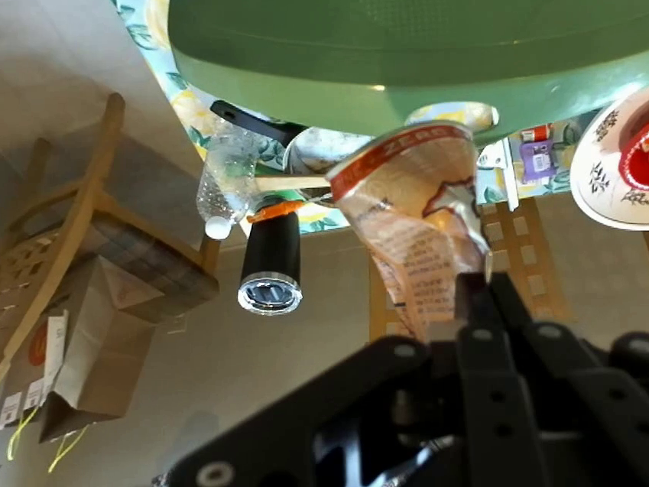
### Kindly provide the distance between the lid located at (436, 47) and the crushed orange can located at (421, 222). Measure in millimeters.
About 105 millimeters, straight-line.

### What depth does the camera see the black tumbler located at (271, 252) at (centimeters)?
The depth is 85.9 centimeters.

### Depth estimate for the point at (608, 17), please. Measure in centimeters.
I'd estimate 24.2 centimeters.

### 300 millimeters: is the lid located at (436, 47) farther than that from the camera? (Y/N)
N.

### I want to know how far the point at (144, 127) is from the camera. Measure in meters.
Roughly 1.842 meters.

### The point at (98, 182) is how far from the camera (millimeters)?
Looks like 1540 millimeters.

